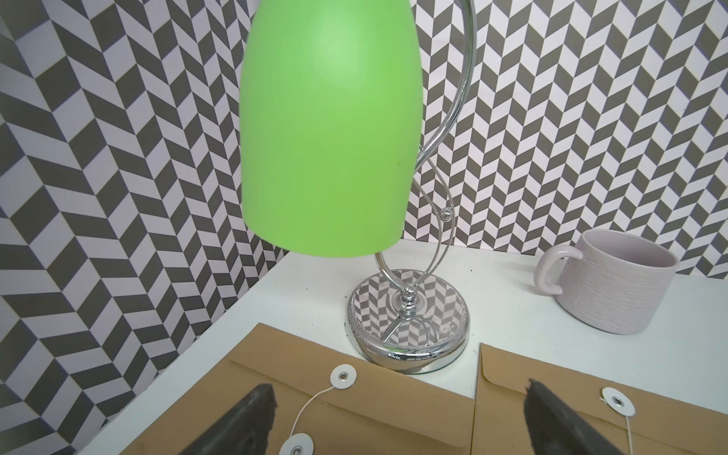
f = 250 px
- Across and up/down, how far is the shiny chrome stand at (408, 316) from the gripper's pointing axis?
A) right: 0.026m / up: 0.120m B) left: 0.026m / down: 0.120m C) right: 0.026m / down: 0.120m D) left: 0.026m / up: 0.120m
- C)
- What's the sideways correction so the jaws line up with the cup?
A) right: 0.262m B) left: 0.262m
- A)
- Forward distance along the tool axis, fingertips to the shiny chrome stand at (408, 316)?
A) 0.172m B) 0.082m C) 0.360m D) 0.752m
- A)
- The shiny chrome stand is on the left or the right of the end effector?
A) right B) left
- A)
